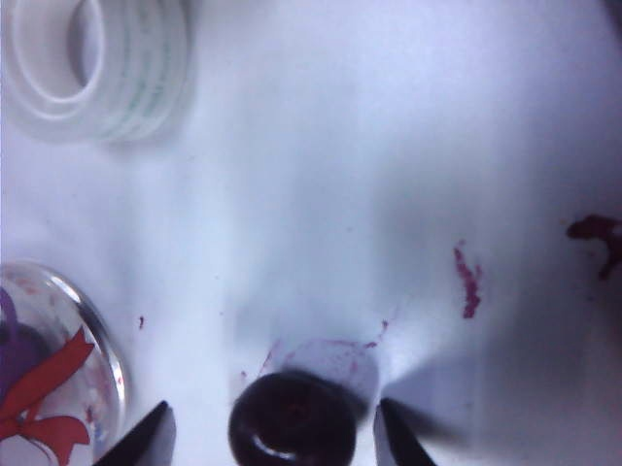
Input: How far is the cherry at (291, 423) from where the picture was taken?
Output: approx. 93 mm
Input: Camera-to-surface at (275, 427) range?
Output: approx. 93 mm
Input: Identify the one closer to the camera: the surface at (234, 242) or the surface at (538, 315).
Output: the surface at (538, 315)
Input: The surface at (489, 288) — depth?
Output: approx. 87 mm
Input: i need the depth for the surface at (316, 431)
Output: approx. 92 mm
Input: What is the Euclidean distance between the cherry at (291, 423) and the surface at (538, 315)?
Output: approx. 54 mm
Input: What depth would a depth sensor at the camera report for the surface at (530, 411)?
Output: approx. 89 mm
